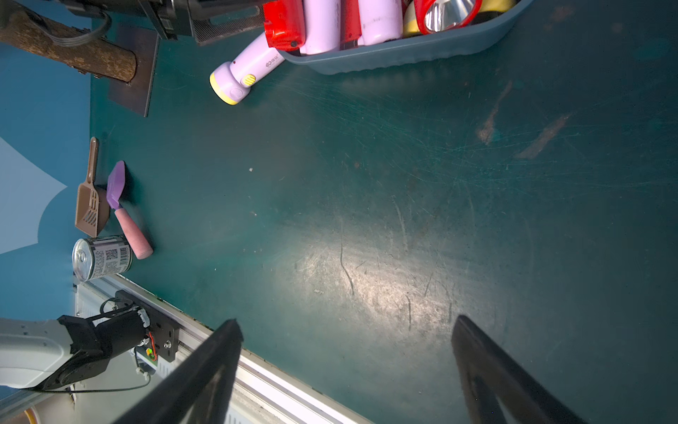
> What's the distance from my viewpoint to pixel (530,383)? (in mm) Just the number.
64
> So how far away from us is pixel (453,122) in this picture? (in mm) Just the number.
244
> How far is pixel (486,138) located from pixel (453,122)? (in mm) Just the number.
34
